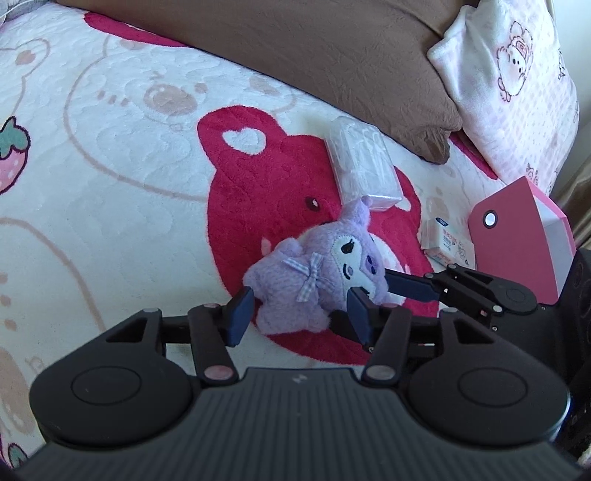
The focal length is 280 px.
<question>From where this photo was taken, how far away is pixel [74, 278] (inches)? Leave out the unit.</question>
<answer>4.9</answer>
<question>From where this photo was taken, how far away is pixel [202, 121] (inches)? Leave out the unit.</question>
<answer>8.4</answer>
<question>From where this photo was taken, how far away is pixel [175, 443] (inches)? Leave out the unit.</question>
<answer>1.5</answer>
<question>From where this photo was taken, how far away is pixel [328, 313] (inches)? Leave out the unit.</question>
<answer>5.9</answer>
<question>From where this photo was taken, how far away is pixel [292, 60] (inches)? Leave out the unit.</question>
<answer>9.9</answer>
